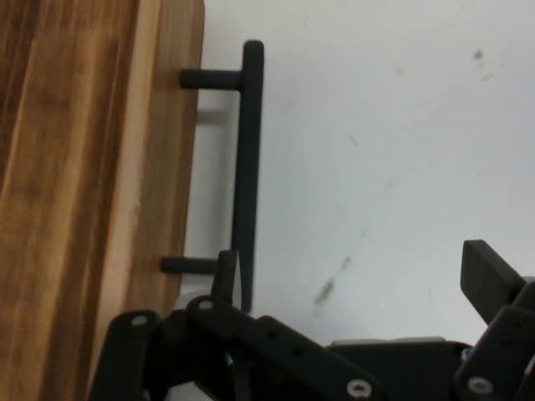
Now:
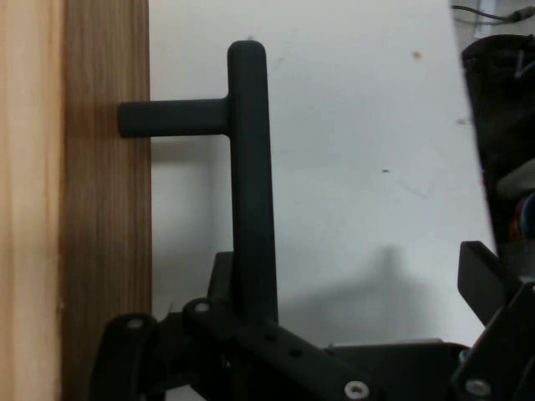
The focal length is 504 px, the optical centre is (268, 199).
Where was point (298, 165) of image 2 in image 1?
out of view
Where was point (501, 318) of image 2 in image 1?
on the gripper
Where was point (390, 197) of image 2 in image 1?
out of view
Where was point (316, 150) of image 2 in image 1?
out of view
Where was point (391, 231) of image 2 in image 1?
out of view
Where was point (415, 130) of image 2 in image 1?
out of view
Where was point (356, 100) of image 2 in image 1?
out of view
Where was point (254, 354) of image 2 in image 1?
on the gripper
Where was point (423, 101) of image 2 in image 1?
out of view
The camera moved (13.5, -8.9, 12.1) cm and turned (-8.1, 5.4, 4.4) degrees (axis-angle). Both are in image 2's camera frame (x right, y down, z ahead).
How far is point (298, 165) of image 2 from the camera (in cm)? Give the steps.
Match in image 1: out of view, so can't triangulate
Depth by eye ≈ 23.5 cm
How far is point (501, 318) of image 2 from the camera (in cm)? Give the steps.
Match in image 1: it moves with the camera, so can't triangulate
Depth by eye ≈ 11.7 cm
